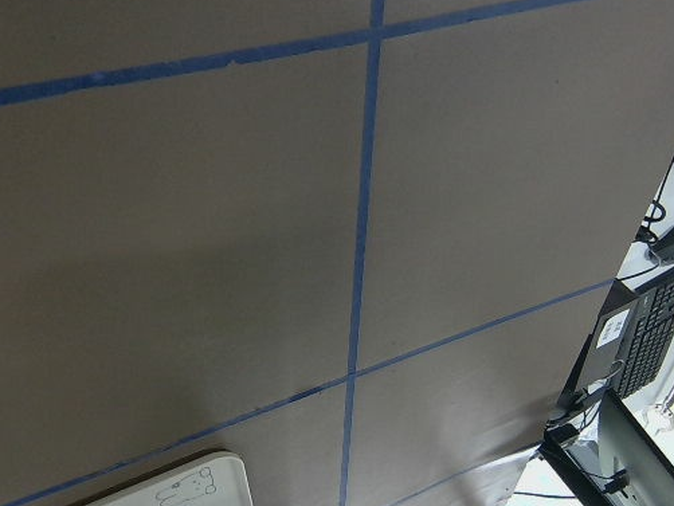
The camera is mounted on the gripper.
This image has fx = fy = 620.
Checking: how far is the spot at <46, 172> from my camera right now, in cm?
Measured from the camera, the spot at <46, 172> is 39.6 centimetres away.
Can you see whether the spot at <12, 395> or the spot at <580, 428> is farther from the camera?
In terms of distance to the camera, between the spot at <12, 395> and the spot at <580, 428> the larger belongs to the spot at <580, 428>.
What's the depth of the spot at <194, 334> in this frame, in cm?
The spot at <194, 334> lies at roughly 54.5 centimetres from the camera.
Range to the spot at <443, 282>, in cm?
The distance from the camera to the spot at <443, 282> is 66.1 centimetres.
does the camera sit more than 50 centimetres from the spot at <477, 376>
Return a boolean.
true
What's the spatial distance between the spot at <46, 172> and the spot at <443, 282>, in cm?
The spot at <46, 172> and the spot at <443, 282> are 40.6 centimetres apart.
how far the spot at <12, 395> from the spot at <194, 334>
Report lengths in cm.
The real-world distance between the spot at <12, 395> and the spot at <194, 334> is approximately 15.0 centimetres.
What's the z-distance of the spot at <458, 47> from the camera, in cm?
From where the picture was taken, the spot at <458, 47> is about 47.5 centimetres away.
